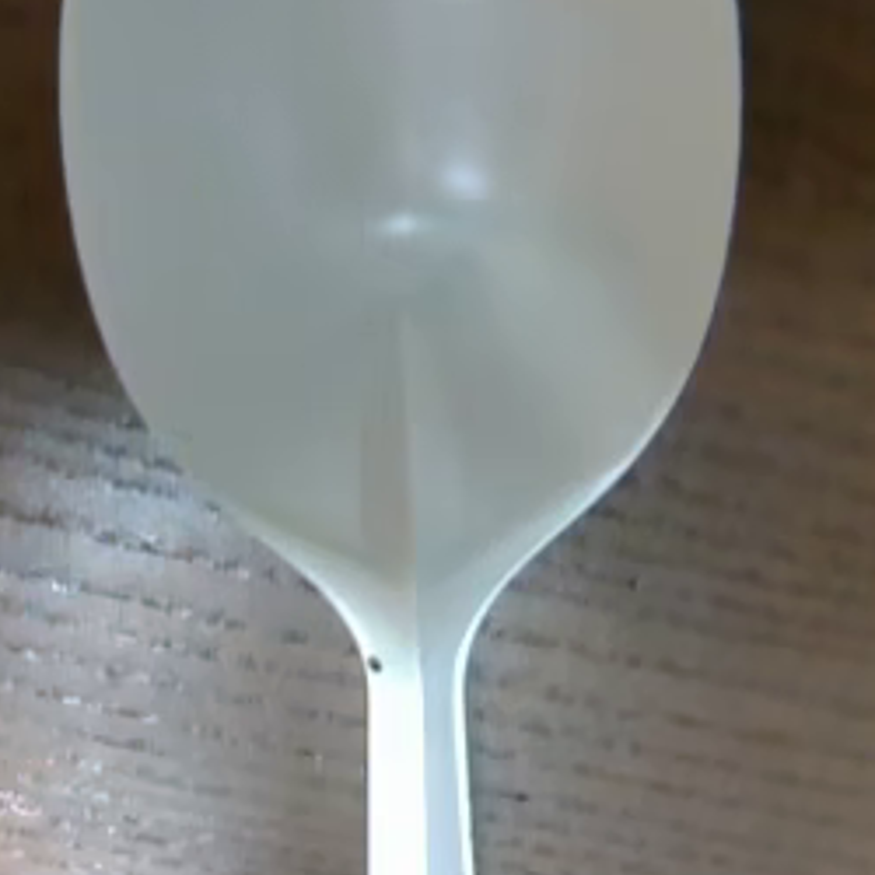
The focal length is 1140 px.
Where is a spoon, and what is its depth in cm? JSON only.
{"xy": [404, 71], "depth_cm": 6.8}
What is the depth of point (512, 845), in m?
0.109
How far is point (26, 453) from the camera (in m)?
0.084
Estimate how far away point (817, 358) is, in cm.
8.4
